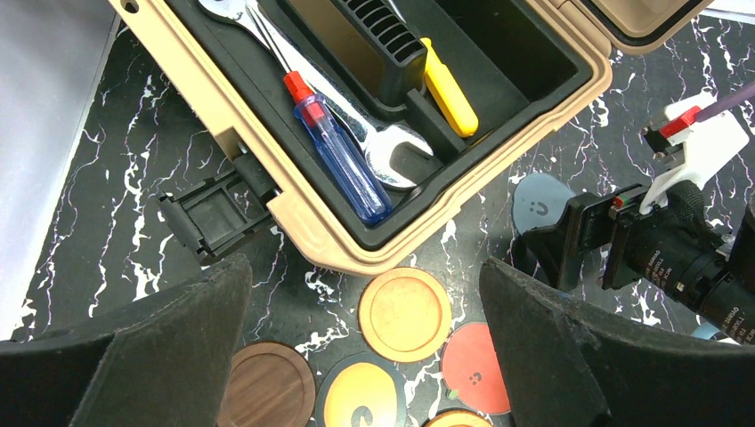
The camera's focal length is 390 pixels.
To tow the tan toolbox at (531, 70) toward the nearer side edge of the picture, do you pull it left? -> no
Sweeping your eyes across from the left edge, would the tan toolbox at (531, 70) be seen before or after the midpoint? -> after
